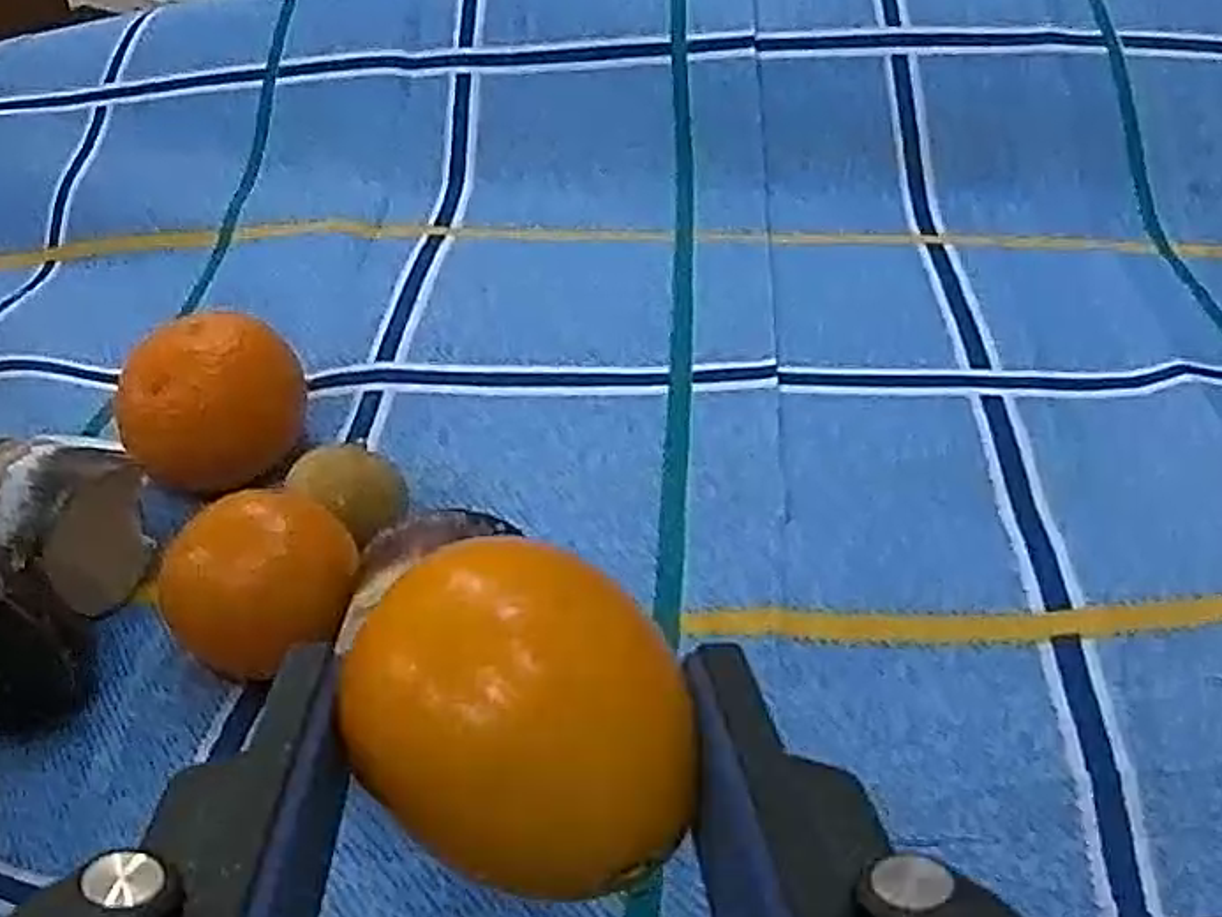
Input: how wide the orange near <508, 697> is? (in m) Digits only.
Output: 0.039
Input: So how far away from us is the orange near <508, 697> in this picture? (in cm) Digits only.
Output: 10.0
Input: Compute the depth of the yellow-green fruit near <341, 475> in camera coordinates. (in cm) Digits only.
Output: 22.1
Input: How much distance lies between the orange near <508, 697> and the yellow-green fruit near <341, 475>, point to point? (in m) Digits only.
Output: 0.127
